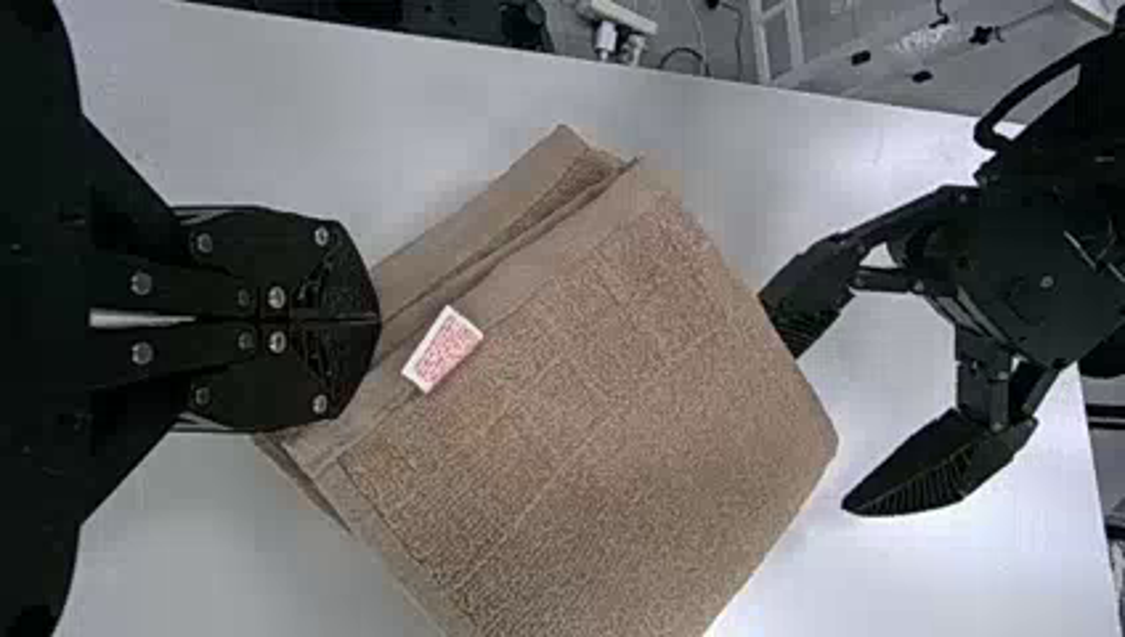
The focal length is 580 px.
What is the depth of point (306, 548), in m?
0.19
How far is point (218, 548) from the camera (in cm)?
18.1
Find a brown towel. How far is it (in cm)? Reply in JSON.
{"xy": [571, 495], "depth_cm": 20.2}
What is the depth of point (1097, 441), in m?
2.87
